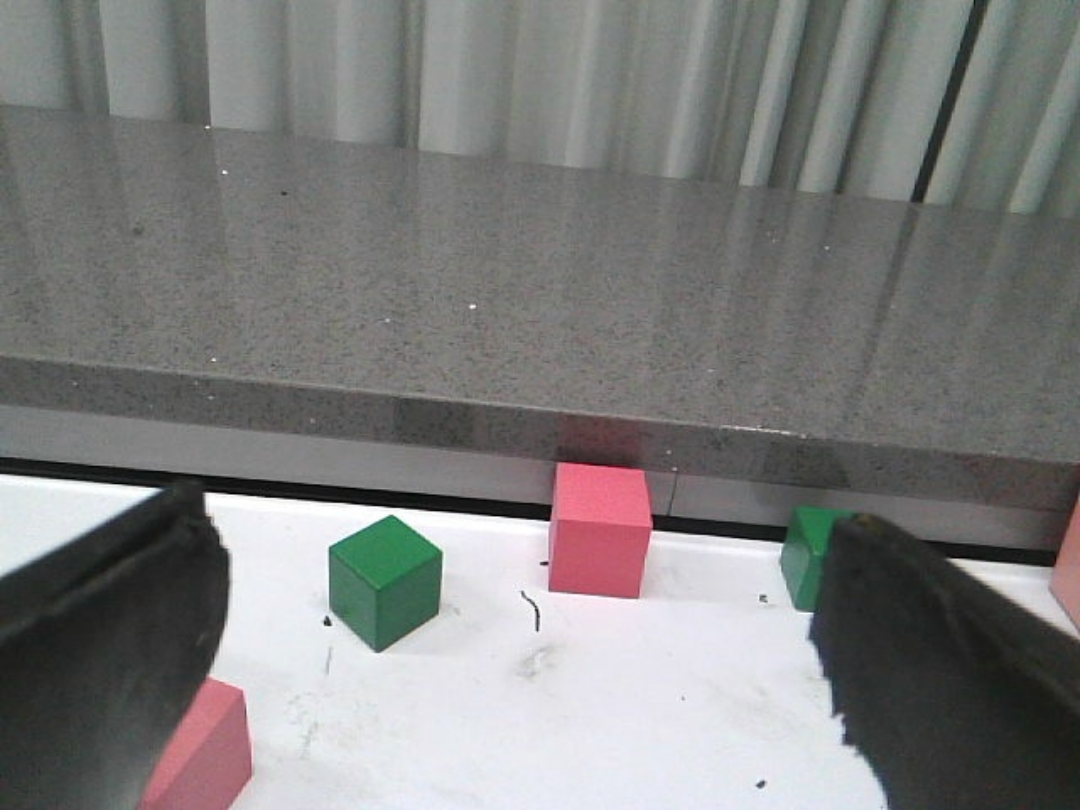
Query: How much is the width of the pink-red cube near (601, 513) (cm)? No need to be exact.
Result: It measures about 6 centimetres.
